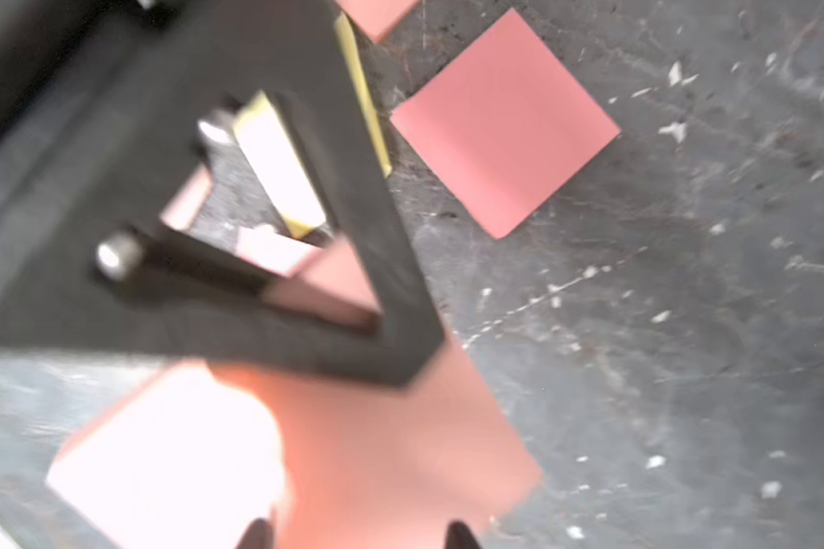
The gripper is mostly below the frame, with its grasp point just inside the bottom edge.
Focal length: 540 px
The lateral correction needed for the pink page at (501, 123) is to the right.
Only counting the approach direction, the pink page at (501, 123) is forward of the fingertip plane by 18.5 cm.
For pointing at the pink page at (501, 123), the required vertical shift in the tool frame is up.
